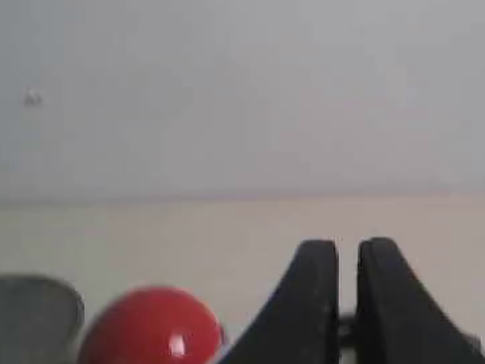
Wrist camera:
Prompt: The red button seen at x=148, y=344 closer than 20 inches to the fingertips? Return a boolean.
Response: True

